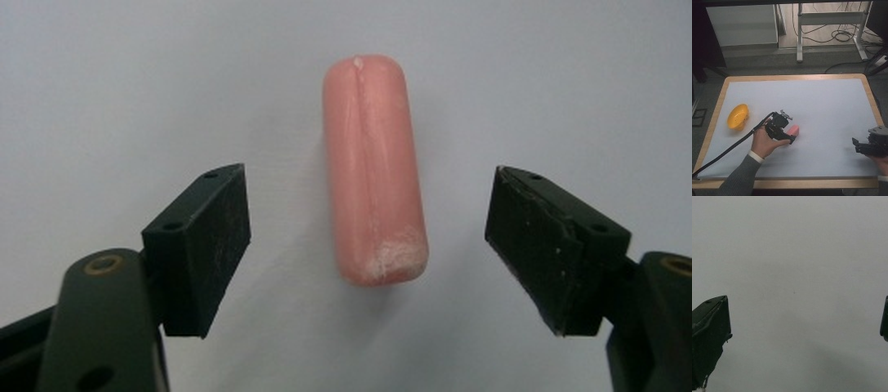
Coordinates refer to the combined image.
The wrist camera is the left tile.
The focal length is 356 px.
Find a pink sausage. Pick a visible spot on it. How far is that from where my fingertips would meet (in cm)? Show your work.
Where the fingertips would meet: at (361, 181), depth ~ 10.8 cm
Pink sausage: at (374, 167), depth ~ 11.2 cm
Ahead = object depth - fingertip depth = 11.2 - 10.8 = 0.4 cm
Right of the fingertips ~ 0.4 cm
Down from the fingertips ~ -0.4 cm
Straight-line distance = sqrt(ahead**2 + right**2 + down**2) = sqrt(0.4**2 + 0.4**2 + (-0.4)**2) = 0.7 cm
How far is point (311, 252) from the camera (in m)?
0.16
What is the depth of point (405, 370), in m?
0.15
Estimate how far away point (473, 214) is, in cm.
16.5
